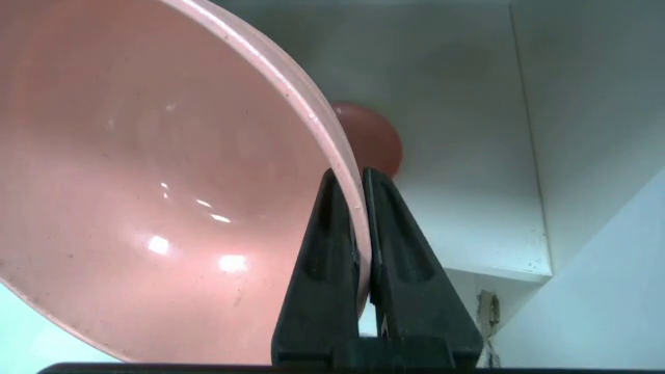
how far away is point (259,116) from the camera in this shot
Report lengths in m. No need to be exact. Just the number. 0.14
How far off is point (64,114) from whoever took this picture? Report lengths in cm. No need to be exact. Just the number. 14
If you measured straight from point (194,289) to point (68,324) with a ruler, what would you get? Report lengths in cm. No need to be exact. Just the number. 5
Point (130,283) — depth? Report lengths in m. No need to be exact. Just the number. 0.17
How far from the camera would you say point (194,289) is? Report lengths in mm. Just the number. 170
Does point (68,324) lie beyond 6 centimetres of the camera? yes
